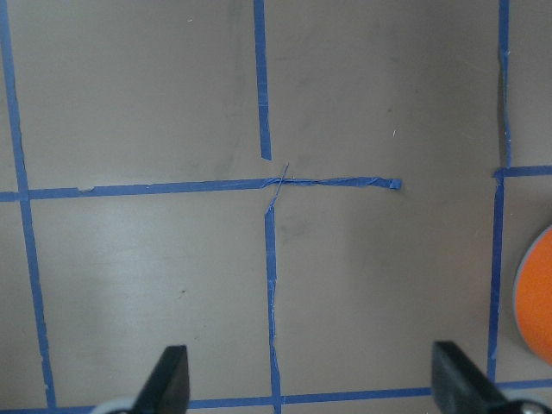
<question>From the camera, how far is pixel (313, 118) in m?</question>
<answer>roughly 0.392 m</answer>
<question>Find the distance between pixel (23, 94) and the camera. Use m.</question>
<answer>roughly 0.383 m</answer>
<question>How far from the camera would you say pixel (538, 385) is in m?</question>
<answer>roughly 0.439 m</answer>
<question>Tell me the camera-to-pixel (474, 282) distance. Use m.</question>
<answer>roughly 0.420 m</answer>
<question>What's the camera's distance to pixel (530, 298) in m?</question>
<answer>roughly 0.392 m</answer>
